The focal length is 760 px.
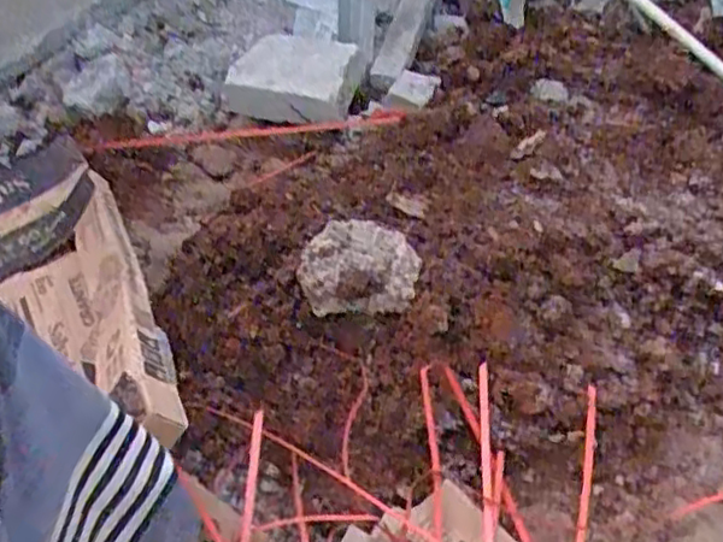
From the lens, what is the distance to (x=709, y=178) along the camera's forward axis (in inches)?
41.39

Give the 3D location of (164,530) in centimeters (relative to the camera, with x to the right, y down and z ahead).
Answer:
(-9.5, 12.6, 36.7)

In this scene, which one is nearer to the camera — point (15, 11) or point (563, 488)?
point (563, 488)

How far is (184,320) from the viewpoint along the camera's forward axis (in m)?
0.959

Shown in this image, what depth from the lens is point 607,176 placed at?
1036 millimetres

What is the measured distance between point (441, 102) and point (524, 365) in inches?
23.55

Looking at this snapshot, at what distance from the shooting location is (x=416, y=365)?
857mm

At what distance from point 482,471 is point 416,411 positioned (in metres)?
0.097

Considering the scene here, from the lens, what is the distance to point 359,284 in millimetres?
858

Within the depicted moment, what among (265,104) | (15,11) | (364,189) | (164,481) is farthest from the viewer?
(15,11)

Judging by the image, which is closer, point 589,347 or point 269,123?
point 589,347

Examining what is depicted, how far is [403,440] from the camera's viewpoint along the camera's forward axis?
0.855m

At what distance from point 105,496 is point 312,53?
4.019ft

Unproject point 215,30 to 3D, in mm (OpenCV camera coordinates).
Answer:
(-308, -505, 1593)

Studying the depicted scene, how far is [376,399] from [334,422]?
0.058 meters

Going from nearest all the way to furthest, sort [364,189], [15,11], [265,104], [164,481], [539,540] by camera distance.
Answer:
[164,481] < [539,540] < [364,189] < [265,104] < [15,11]

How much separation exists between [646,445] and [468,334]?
0.765 ft

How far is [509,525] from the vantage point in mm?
818

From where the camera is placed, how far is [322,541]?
84.9cm

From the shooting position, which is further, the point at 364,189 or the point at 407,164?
the point at 407,164

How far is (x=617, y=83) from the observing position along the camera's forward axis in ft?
4.206

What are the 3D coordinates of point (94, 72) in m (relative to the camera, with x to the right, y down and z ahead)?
(-0.493, -0.366, 1.400)

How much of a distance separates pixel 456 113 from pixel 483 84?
0.152 m
